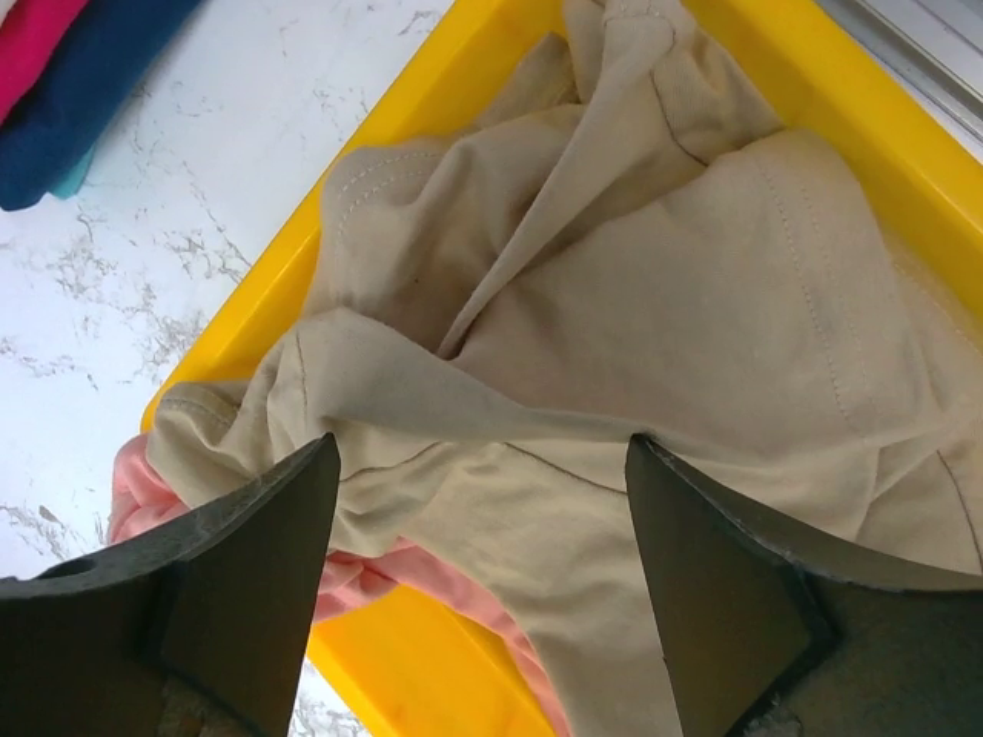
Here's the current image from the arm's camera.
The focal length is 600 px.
Q1. One statement says the tan shirt seen at 661,307 is right of the image centre; another says it is left. Which should be accepted, the second or the first?
Options: the second | the first
A1. the first

Q2. Turning the picture 90 degrees clockwise into portrait, which half would hold the tan shirt seen at 661,307, the top or bottom?
Options: bottom | top
A2. bottom

